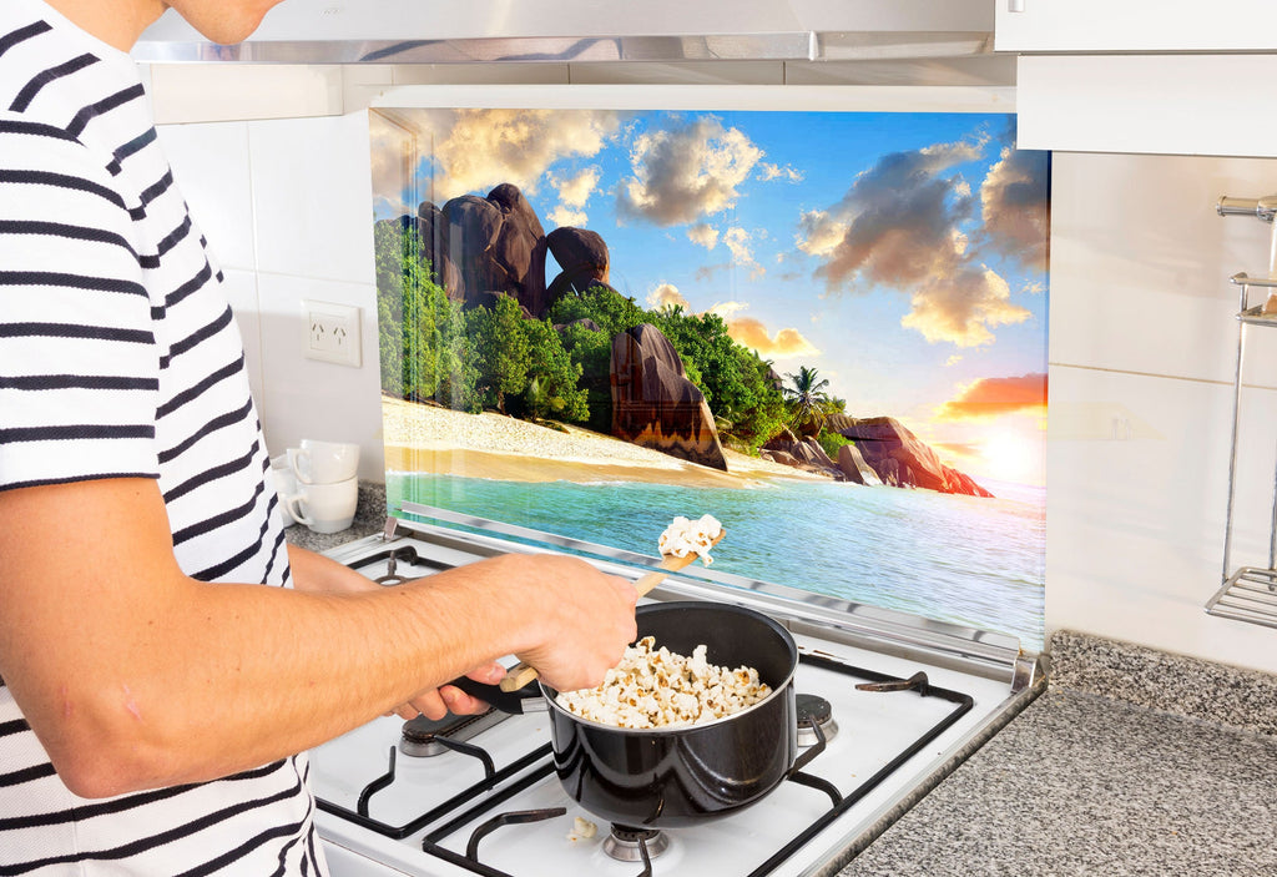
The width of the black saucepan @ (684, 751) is 0.2 meters.
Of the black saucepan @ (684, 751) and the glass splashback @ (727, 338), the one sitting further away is the glass splashback.
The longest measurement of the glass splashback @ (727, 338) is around 0.6 meters.
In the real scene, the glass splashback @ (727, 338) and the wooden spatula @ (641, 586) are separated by 0.4 meters, point to point.
